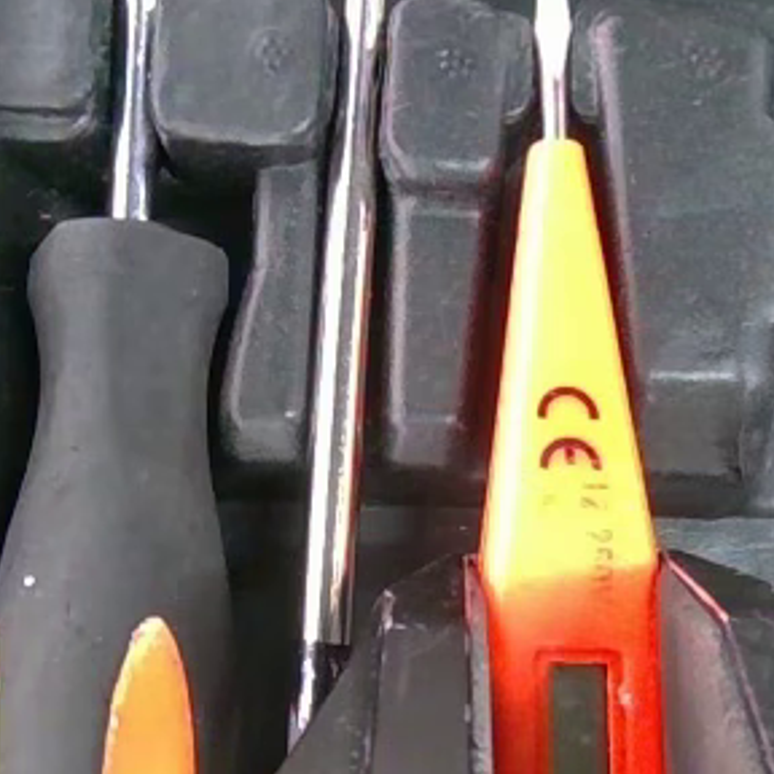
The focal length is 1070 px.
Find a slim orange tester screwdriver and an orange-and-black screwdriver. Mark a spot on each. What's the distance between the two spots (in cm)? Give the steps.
Slim orange tester screwdriver: pixel (571, 587), depth: about 9.2 cm
Orange-and-black screwdriver: pixel (103, 697), depth: about 9.1 cm
Gap across the image: about 4.1 cm
Depth gap = 9.2 - 9.1 = 0.1 cm
Straight-line distance = sqrt(gap across the image^2 + depth gap^2) = sqrt(4.1^2 + 0.1^2) = 4.1 cm
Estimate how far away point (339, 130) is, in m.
0.107
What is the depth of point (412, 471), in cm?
10.7
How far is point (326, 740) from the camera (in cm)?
7.5
